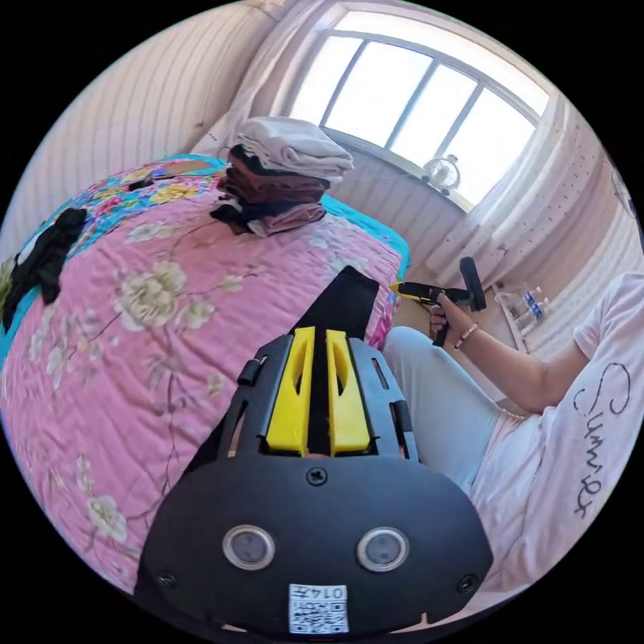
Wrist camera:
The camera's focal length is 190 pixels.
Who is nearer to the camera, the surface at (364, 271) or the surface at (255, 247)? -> the surface at (255, 247)
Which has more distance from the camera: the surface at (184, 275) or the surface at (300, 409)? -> I think the surface at (184, 275).
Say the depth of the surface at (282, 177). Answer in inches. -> It's 15.0 inches away.
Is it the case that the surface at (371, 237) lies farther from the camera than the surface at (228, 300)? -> yes
